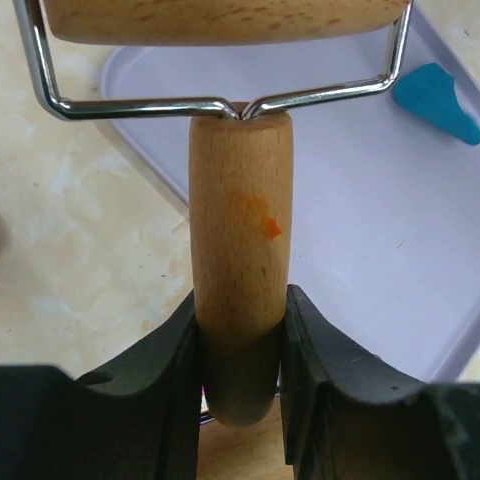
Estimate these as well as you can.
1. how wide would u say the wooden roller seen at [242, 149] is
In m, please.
0.022 metres
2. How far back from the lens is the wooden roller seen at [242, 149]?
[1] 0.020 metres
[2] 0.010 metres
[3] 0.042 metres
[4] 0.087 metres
4
